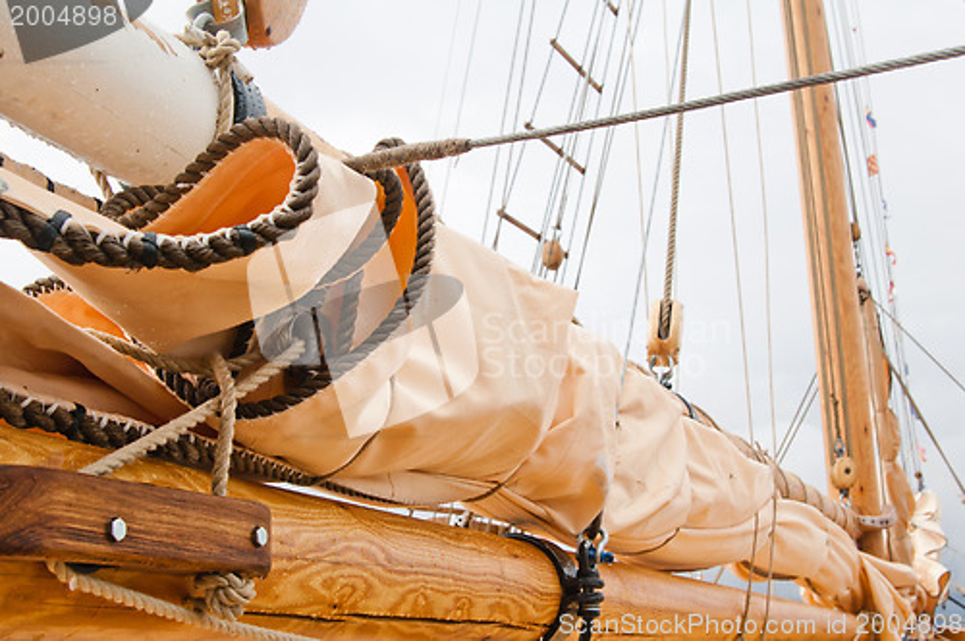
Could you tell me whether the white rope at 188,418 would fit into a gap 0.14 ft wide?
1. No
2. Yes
2.
